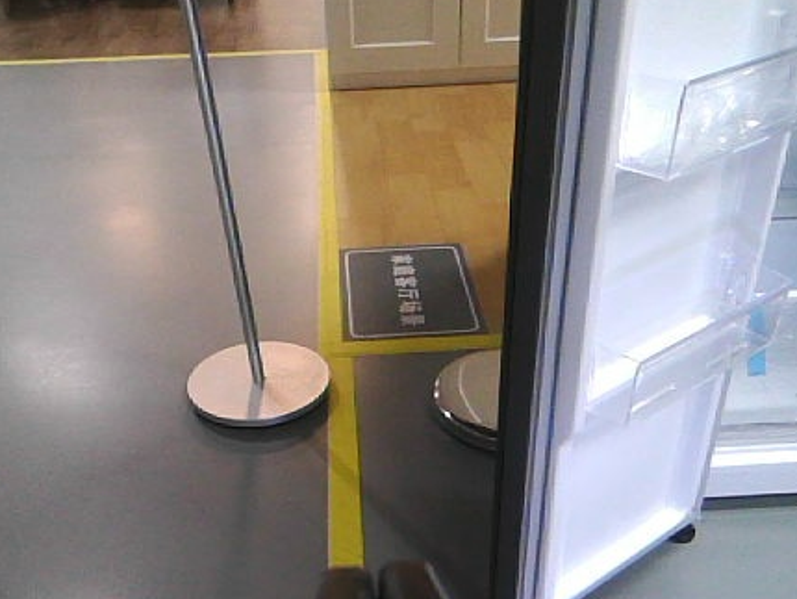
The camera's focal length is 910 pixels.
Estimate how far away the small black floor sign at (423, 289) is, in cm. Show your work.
True size ≈ 28.8 cm
Edge pixels: (345, 294), (471, 287)
Apparent size = √((471 − 345)² + (294 − 287)²) = 126 px
Depth = focal length × true size / apparent size = 910 × 28.8 / 126 = 208.0 cm
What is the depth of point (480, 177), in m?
2.650
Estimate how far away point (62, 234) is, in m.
2.423
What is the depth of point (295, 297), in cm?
209.6
